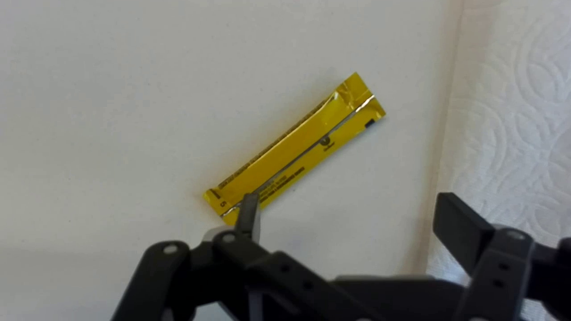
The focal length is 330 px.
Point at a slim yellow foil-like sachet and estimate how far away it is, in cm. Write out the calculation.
Pixel: (349, 110)
Edge pixels: (218, 214), (371, 92)
Apparent span = sqrt((371 - 218)^2 + (214 - 92)^2) = 196 px
Actual span ≈ 10.7 cm
Distance from the camera = focal length * actual span / apparent span = 330 * 10.7 / 196 = 18.0 cm
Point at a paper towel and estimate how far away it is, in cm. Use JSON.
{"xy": [504, 170], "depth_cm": 18.8}
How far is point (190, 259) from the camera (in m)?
0.109
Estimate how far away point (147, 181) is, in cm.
18.0
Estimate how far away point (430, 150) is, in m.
0.189
